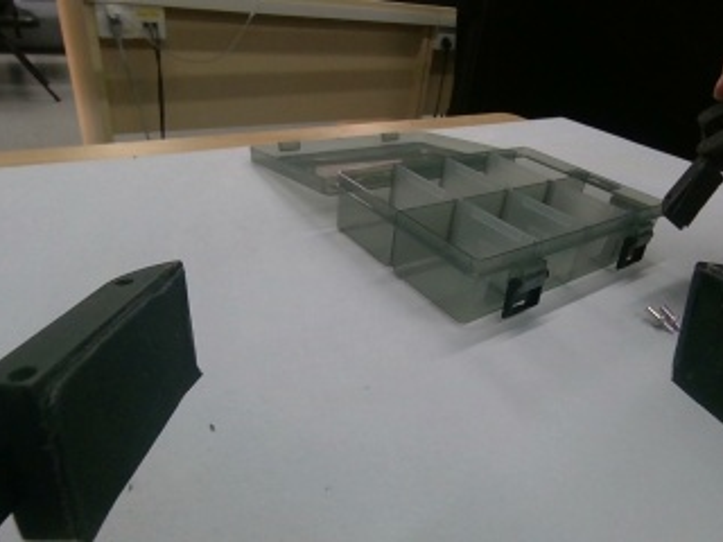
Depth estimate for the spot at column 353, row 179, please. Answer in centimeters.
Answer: ~33.3 centimeters
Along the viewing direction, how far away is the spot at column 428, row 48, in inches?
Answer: ~76.6 inches
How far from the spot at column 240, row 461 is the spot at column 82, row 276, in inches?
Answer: ~6.0 inches
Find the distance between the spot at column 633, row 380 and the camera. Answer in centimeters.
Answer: ~24.0 centimeters
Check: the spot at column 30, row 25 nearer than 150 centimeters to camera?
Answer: No
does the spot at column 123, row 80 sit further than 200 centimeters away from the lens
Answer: No
